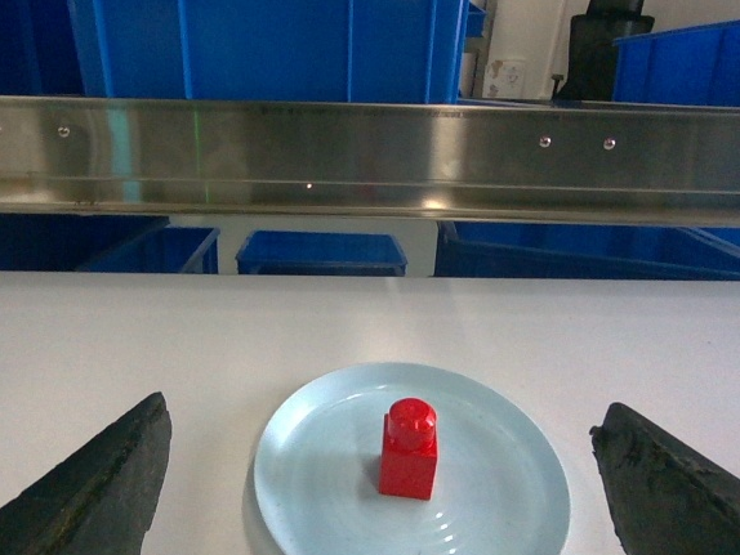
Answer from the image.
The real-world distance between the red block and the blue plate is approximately 0.065 m.
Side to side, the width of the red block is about 0.030 m.
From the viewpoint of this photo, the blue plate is 0.307 m away.
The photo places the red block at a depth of 0.290 m.
